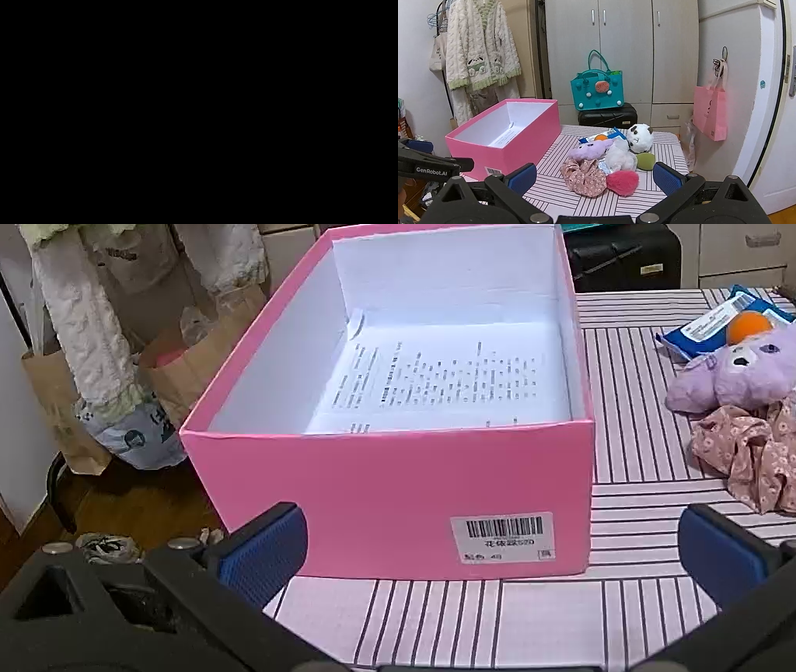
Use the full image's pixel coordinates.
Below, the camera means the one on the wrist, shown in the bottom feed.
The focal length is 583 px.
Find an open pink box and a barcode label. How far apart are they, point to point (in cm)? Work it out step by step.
Open pink box: at (396, 491), depth ≈ 25.9 cm
Barcode label: at (502, 538), depth ≈ 27.5 cm
Gap across the image ≈ 5.5 cm
Depth gap = 27.5 - 25.9 = 1.6 cm
Straight-line distance = √(gap across the image² + depth gap²) = √(5.5² + 1.6²) = 5.7 cm
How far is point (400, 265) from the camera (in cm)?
49.3
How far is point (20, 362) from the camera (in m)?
1.083
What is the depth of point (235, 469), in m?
0.261
